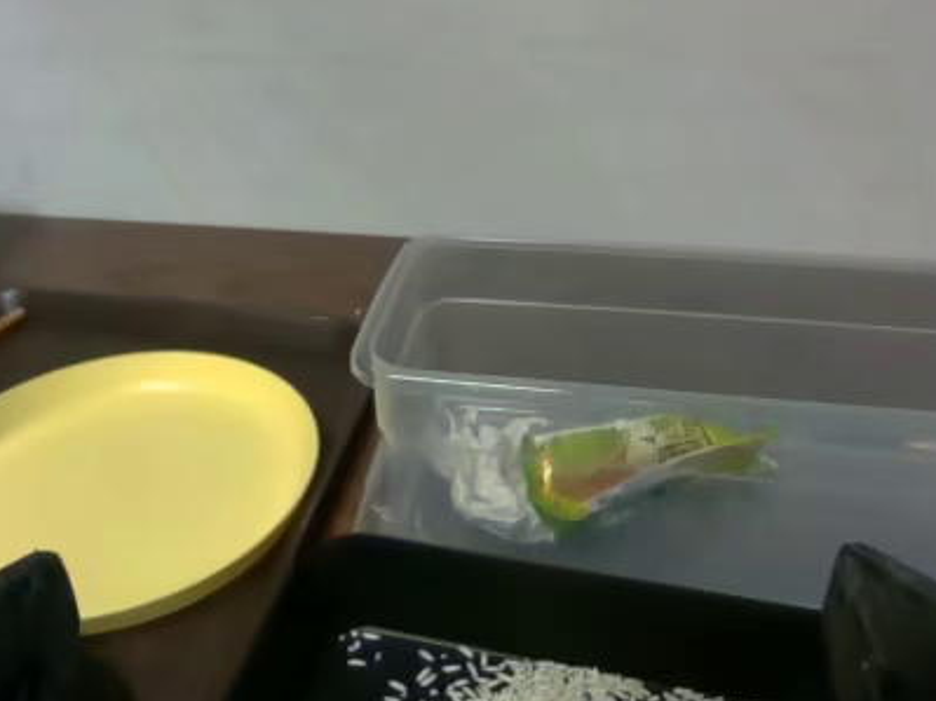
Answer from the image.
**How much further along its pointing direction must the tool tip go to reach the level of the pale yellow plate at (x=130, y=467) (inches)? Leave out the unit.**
9.2

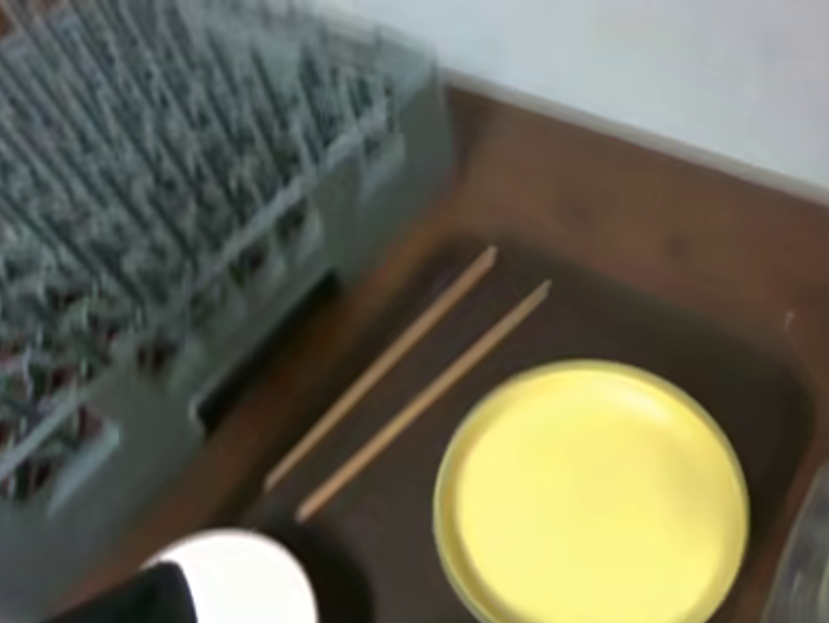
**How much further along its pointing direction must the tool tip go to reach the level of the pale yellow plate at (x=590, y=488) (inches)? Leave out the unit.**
11.3

